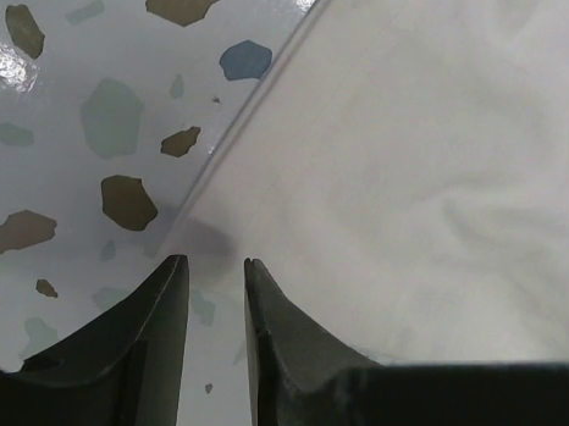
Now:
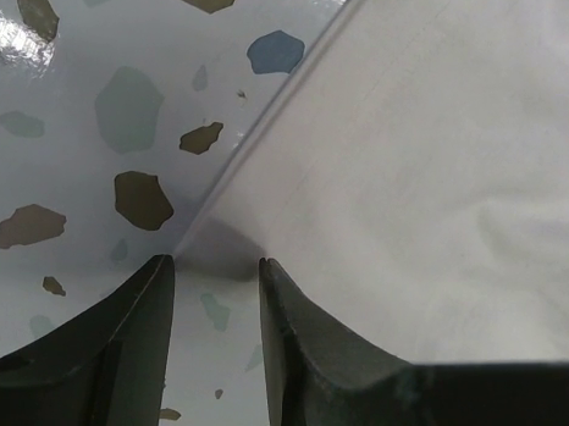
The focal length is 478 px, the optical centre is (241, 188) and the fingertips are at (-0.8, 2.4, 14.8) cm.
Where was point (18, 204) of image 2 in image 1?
[11, 210]
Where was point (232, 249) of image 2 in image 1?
[214, 246]
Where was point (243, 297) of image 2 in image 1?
[227, 291]
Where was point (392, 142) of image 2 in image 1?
[357, 139]
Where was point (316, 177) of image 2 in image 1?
[289, 175]
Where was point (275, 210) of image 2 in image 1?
[252, 207]
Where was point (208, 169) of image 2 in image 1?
[188, 170]
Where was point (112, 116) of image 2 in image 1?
[97, 124]
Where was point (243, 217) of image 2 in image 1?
[222, 216]
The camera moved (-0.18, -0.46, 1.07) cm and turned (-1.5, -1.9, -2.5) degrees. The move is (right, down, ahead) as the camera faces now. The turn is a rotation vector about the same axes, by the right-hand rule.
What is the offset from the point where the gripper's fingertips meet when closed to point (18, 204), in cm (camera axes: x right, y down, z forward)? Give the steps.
Same point in image 1: (11, 210)
Lens distortion: small
With the camera's turn undone = (11, 210) rotated by (1.5, 1.9, 2.5) degrees = (30, 188)
Disparity in y = 188 - 204 = -16 px
Pixels from centre = 188 - 188 = 0 px
Depth = (focal length × move down - pixels from centre × move ahead) / disparity = (478 × (-0.46) - 0 × 1.07) / (-16) = (-219.88 - 0) / (-16) = -219.88 / (-16) = 13.7 cm
Right of the camera = (x - centre x) × depth / focal length = (18 - 241) × 13.7 / 478 = -6.4 cm
Down from the camera = (y - centre y) × depth / focal length = (204 - 188) × 13.7 / 478 = 0.5 cm
Offset = (right, down, depth) - fingertips = (-6.4, 0.5, 13.7) - (-0.8, 2.4, 14.8) = (-5.6, -1.9, -1.1) cm
Between the fingers? no
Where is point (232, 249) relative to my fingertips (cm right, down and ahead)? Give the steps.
Same point in image 1: (214, 246)
Lens distortion: small
With the camera's turn undone = (214, 246) rotated by (1.5, 1.9, 2.5) degrees = (228, 232)
Disparity in y = 232 - 249 = -17 px
Pixels from centre = 232 - 188 = 44 px
Depth = (focal length × move down - pixels from centre × move ahead) / disparity = (478 × (-0.46) - 44 × 1.07) / (-17) = (-219.88 - 47.08) / (-17) = -266.96 / (-17) = 15.7 cm
Right of the camera = (x - centre x) × depth / focal length = (232 - 241) × 15.7 / 478 = -0.3 cm
Down from the camera = (y - centre y) × depth / focal length = (249 - 188) × 15.7 / 478 = 2.0 cm
Offset = (right, down, depth) - fingertips = (-0.3, 2.0, 15.7) - (-0.8, 2.4, 14.8) = (0.5, -0.4, 0.9) cm
Between the fingers? maybe
